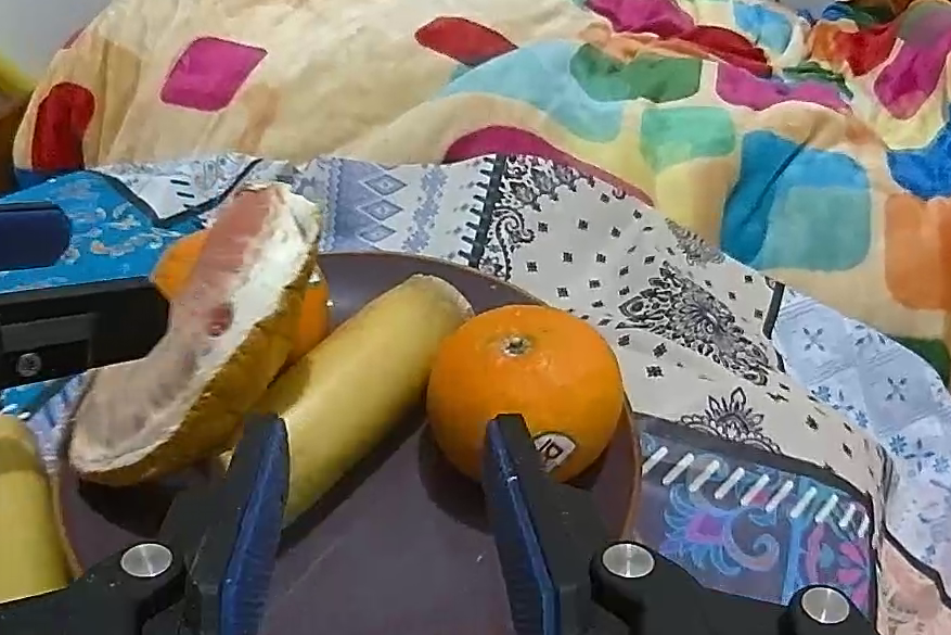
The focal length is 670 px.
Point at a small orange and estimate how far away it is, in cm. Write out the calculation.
Pixel: (540, 364)
Edges: (427, 390), (623, 393)
Span in pixels = sqrt((623 - 427)^2 + (393 - 390)^2) = 196 px
Actual span: about 6.0 cm
Depth = focal length * actual span / span in pixels = 670 * 6.0 / 196 = 20.5 cm
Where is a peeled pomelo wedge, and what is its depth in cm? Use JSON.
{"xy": [172, 407], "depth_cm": 18.1}
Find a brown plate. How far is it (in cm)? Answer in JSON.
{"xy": [384, 604], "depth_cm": 18.0}
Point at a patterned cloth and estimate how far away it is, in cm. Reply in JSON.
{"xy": [889, 152], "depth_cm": 45.6}
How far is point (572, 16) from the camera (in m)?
0.699
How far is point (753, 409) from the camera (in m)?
0.223
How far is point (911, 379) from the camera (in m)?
0.338
